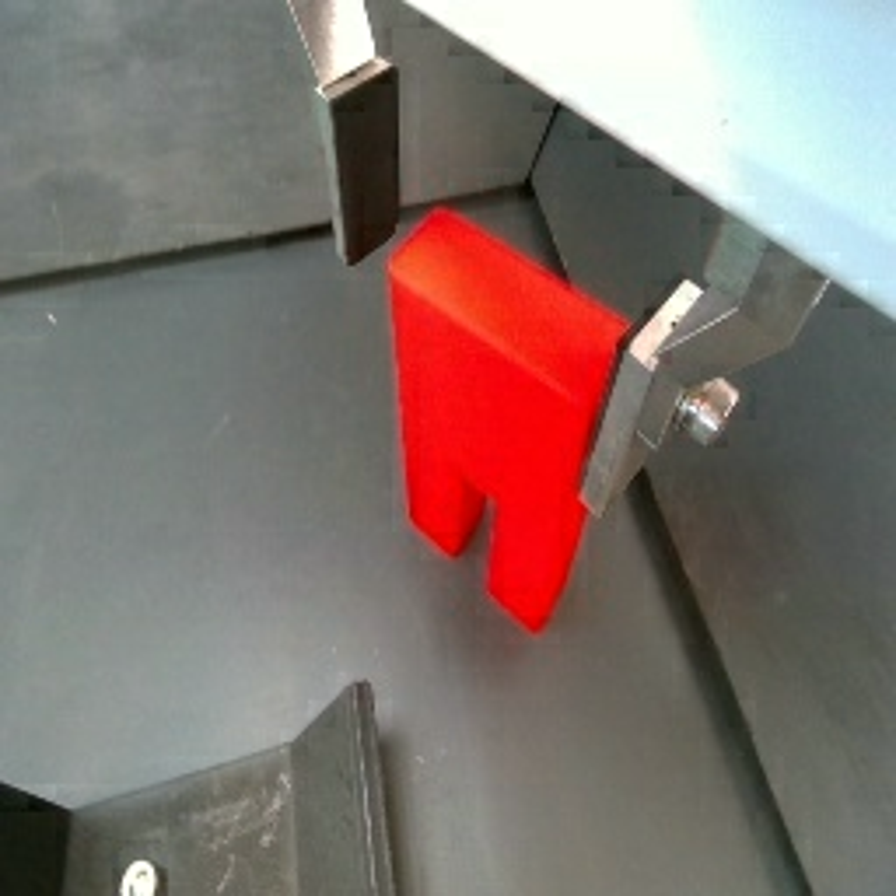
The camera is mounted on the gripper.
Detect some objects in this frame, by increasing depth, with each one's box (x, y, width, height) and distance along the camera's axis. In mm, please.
- gray metal bracket: [581, 217, 249, 301]; 108 mm
- gray metal bracket: [287, 0, 112, 266]; 142 mm

